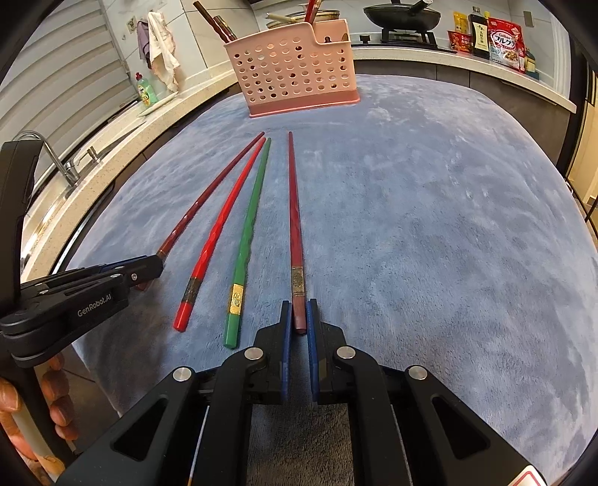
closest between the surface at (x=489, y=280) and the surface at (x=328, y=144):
surface at (x=489, y=280)
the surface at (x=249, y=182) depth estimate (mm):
215
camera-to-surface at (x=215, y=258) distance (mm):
165
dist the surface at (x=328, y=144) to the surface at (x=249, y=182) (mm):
94
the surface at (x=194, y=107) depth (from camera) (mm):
505
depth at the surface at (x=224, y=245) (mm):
171
